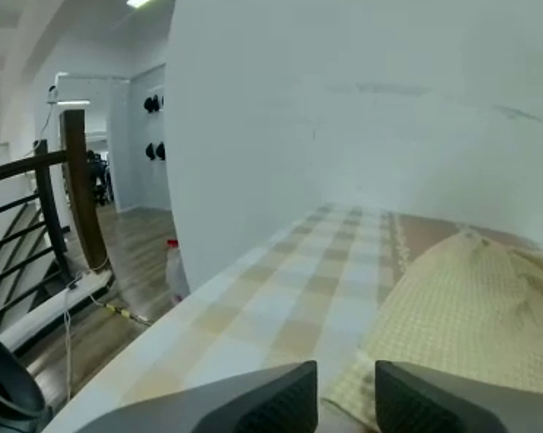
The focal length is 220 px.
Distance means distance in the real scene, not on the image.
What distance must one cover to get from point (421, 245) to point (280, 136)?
42.7cm

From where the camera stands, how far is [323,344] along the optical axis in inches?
5.20

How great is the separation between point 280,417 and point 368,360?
7.2 cm

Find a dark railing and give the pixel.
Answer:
[50, 212]

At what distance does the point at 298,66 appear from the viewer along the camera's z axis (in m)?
0.50

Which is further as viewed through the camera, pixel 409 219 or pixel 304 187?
pixel 304 187

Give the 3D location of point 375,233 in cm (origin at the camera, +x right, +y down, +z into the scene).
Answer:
(16.8, 2.5, 33.0)

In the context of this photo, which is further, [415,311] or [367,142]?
[367,142]

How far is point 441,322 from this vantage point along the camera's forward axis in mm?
125

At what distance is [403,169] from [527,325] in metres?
0.41

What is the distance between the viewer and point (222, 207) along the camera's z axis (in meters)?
0.71

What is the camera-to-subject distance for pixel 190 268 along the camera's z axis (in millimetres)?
874

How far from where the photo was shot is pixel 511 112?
0.28 m

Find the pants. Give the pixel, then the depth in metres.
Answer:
(514, 312), 0.108 metres

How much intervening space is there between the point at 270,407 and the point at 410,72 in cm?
58.4

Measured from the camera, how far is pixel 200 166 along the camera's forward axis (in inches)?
28.16

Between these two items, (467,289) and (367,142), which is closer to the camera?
(467,289)

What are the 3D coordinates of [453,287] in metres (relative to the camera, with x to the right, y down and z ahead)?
(0.182, 0.069, 0.164)

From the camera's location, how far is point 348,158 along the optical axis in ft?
1.62
